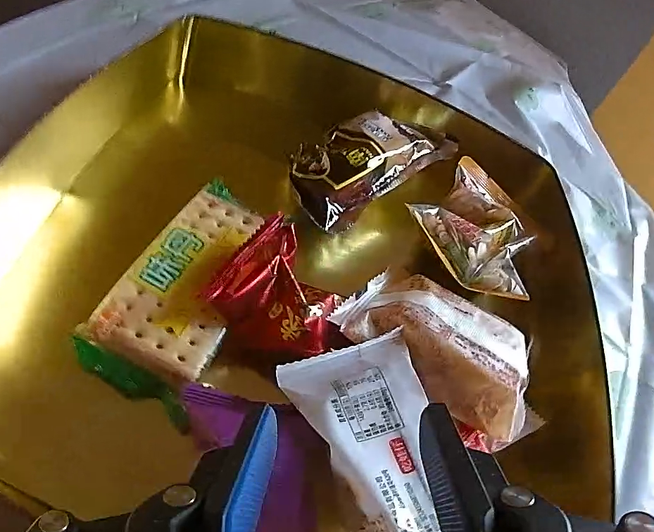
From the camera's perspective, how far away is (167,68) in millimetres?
250

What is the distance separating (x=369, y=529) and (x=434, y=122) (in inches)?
9.55

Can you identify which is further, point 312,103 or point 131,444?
point 312,103

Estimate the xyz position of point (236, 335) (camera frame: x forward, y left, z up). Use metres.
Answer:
(0.167, 0.036, -0.027)

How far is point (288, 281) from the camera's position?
161mm

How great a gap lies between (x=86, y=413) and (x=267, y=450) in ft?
0.296

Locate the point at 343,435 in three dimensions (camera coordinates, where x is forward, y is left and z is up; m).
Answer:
(0.128, -0.005, -0.052)

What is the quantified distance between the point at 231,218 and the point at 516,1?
3.152 feet

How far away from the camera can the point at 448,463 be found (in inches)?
3.30

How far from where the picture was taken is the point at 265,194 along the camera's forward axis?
9.20 inches

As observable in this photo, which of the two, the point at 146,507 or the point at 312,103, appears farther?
the point at 312,103

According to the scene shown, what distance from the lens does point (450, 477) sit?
7.9 cm

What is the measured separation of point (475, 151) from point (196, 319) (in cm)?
21.5

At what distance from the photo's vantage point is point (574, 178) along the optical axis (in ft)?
1.224

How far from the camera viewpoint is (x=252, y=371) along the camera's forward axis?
172 mm

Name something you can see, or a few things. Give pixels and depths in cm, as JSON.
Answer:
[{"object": "cracker pack", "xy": [167, 292], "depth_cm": 16.1}, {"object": "cake bar", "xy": [456, 349], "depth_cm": 15.2}, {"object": "purple packet", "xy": [287, 497], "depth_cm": 12.0}, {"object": "gold tin", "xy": [27, 229], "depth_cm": 16.7}, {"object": "white snack packet", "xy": [372, 440], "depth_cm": 12.9}, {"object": "red pouch", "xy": [273, 299], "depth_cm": 16.4}]

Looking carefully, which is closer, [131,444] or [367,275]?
[131,444]

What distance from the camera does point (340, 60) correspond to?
254 mm
